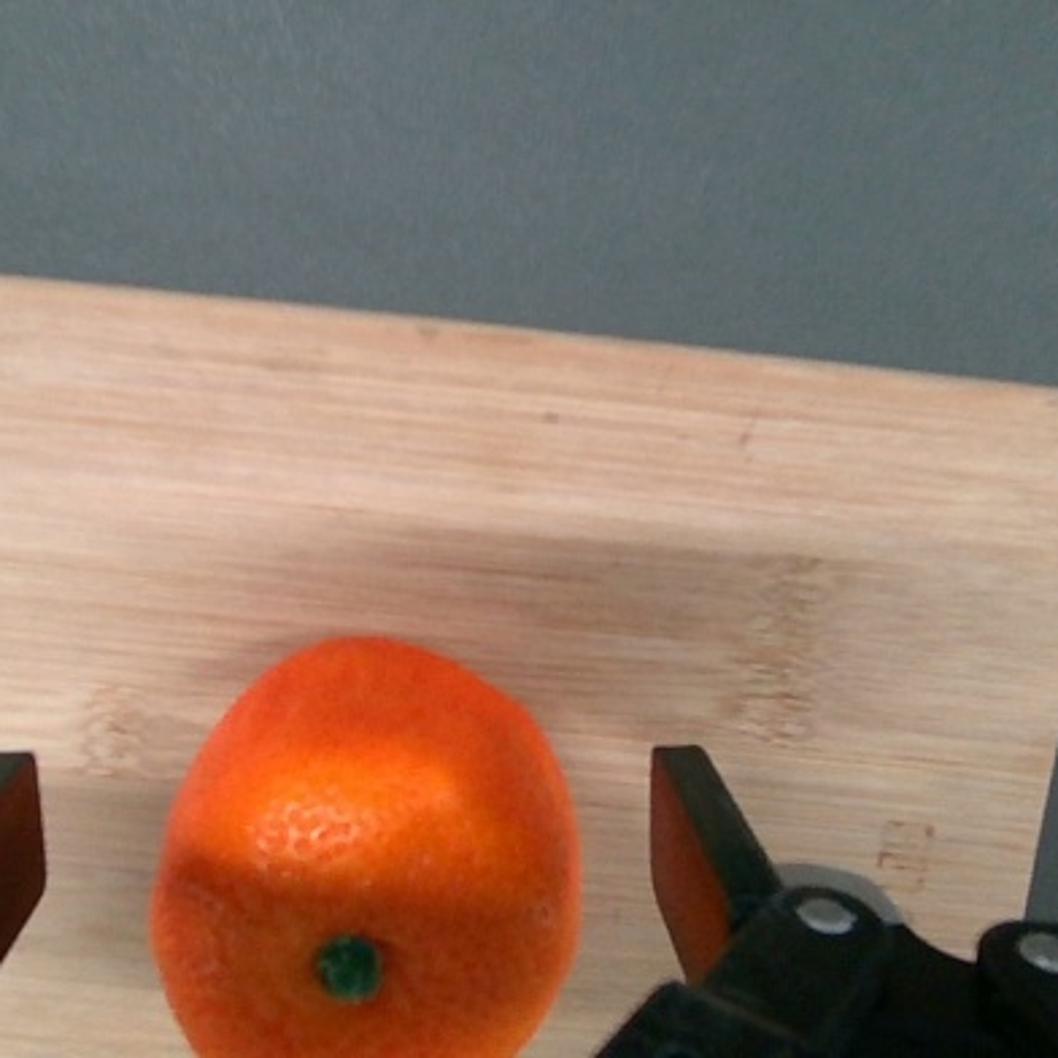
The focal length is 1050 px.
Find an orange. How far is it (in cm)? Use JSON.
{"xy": [368, 883], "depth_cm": 14.2}
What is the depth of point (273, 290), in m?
0.200
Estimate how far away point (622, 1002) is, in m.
0.205
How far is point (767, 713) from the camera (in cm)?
19.6
